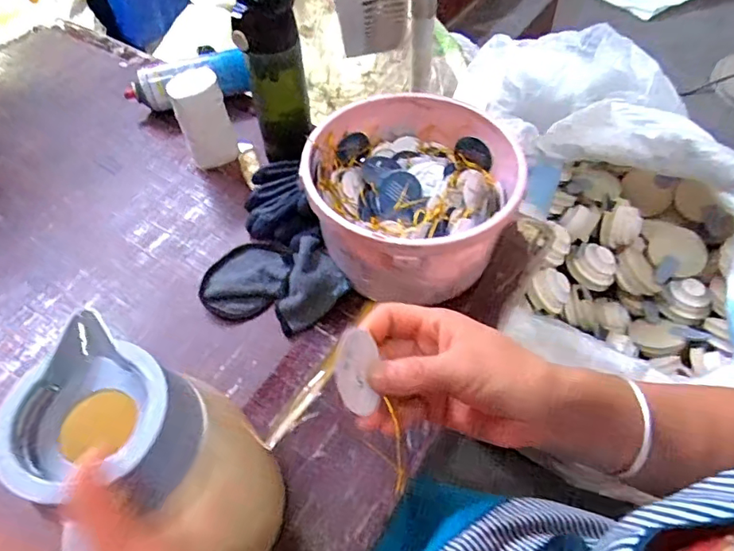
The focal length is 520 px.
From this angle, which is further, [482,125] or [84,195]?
[84,195]

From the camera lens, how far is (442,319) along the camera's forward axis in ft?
1.09

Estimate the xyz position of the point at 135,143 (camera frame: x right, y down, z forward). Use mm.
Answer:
(-343, -196, 768)

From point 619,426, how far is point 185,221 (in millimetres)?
543

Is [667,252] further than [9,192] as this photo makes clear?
Yes

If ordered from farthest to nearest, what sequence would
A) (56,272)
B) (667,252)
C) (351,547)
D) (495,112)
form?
(495,112) > (667,252) > (56,272) > (351,547)

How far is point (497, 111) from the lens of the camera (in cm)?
110.4

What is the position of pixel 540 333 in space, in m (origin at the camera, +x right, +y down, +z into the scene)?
(0.246, 0.082, 0.728)

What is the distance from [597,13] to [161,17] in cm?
178.9

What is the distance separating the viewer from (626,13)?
2.26 metres

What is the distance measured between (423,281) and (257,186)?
0.28 meters

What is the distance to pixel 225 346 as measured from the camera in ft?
1.82

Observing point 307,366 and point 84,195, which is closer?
point 307,366

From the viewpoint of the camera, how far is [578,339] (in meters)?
0.72

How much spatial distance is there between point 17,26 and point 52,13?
0.366 ft

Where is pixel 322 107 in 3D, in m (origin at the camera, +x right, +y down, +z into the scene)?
(-0.139, -0.522, 1.598)

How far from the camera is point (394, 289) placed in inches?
21.03

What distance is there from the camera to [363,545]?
1.454 feet

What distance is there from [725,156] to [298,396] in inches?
27.03

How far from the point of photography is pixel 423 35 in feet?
2.86

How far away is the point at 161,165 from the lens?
73.0cm

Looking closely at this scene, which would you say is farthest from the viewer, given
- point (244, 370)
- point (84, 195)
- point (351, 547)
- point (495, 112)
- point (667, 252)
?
point (495, 112)

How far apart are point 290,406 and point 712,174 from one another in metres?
0.69
